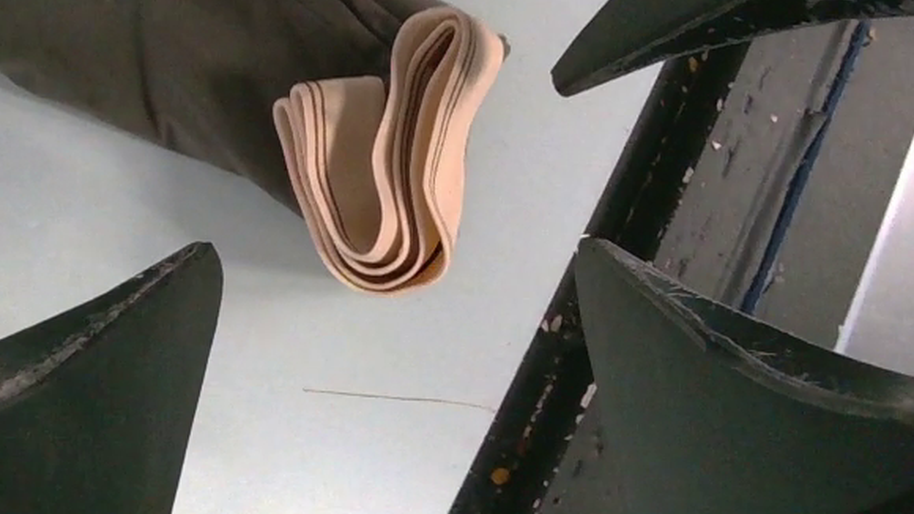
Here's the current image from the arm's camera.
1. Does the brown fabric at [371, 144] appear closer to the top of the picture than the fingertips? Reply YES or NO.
YES
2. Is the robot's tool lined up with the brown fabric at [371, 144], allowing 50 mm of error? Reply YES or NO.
YES
